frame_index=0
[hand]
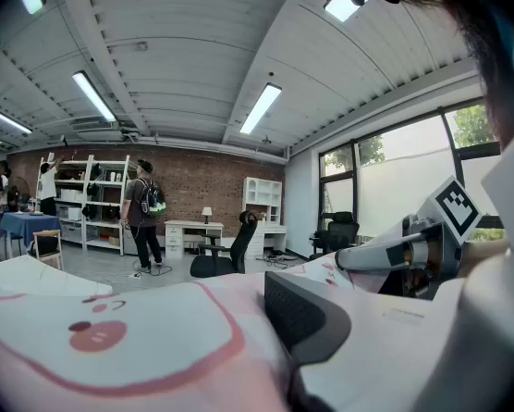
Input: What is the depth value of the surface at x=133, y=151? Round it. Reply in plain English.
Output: Along the camera's viewing axis, the surface at x=133, y=151 is 2.5 metres out.
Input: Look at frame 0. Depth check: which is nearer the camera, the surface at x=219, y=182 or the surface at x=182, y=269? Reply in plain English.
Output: Comparing the surface at x=219, y=182 with the surface at x=182, y=269, the nearer to the camera is the surface at x=182, y=269.
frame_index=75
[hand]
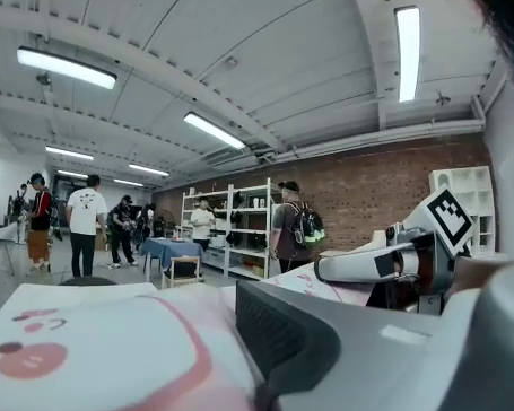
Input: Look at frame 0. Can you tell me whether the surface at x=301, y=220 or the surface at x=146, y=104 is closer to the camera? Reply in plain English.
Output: Measured from the camera, the closer of the surface at x=301, y=220 and the surface at x=146, y=104 is the surface at x=146, y=104.
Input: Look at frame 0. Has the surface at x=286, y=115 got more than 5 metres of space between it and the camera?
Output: no
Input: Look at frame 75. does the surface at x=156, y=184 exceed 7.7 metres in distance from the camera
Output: no
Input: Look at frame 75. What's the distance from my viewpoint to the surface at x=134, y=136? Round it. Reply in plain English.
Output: The camera sees the surface at x=134, y=136 at a depth of 2.8 metres.
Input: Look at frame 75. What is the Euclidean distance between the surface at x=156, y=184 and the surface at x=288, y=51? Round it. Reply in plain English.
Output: The 3D distance between the surface at x=156, y=184 and the surface at x=288, y=51 comes to 5.1 metres.
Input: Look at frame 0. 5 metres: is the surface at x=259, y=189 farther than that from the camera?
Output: no
